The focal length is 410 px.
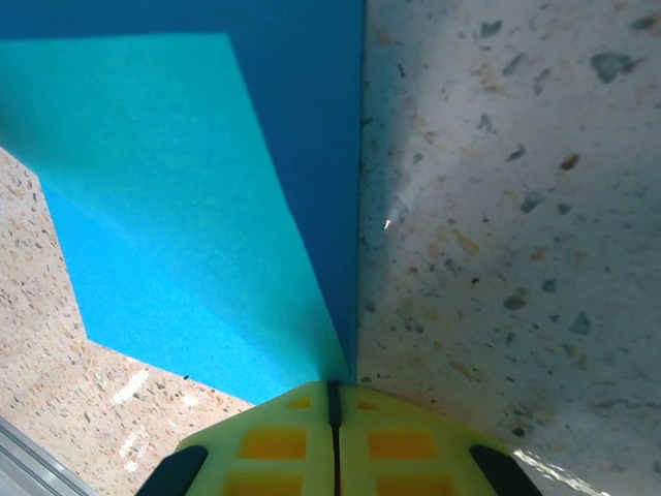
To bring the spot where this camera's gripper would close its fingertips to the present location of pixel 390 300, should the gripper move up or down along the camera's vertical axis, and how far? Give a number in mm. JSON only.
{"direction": "up", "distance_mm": 26}

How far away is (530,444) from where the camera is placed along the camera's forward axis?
74mm

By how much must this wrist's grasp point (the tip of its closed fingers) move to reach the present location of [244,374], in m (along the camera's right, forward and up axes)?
(-0.024, 0.009, 0.004)

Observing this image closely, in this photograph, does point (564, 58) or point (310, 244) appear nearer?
point (564, 58)

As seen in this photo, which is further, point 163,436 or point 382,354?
point 163,436

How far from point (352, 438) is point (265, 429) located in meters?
0.016

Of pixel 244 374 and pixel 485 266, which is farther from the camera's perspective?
pixel 244 374

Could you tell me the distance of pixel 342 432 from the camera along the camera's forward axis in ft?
0.218

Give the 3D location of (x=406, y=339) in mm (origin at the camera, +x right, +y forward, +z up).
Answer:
(14, 77, -17)

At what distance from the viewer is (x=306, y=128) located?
65 millimetres

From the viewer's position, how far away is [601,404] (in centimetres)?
6.5

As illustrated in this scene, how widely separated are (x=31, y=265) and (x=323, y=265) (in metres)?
0.114

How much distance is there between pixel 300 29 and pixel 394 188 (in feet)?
0.090

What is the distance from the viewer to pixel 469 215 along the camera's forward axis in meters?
0.062

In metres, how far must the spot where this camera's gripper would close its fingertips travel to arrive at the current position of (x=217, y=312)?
0.035

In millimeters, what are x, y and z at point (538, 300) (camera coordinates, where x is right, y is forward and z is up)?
(32, 62, -7)

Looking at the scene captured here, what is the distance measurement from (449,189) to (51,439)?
0.772ft

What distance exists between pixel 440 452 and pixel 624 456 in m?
0.033

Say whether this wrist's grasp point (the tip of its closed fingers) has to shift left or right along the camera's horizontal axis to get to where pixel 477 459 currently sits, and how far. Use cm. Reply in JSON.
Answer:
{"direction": "right", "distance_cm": 2.0}

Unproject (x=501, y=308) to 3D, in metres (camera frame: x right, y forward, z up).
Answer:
(0.028, 0.066, -0.009)

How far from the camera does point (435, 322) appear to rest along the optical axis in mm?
72

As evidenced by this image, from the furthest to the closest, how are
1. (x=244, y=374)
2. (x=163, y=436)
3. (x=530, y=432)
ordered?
(x=163, y=436), (x=244, y=374), (x=530, y=432)

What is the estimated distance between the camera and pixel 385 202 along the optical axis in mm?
67

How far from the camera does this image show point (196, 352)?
0.108m

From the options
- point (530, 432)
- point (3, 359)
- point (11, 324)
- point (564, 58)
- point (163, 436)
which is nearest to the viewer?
point (564, 58)

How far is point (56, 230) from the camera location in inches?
4.60

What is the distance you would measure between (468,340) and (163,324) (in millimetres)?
80
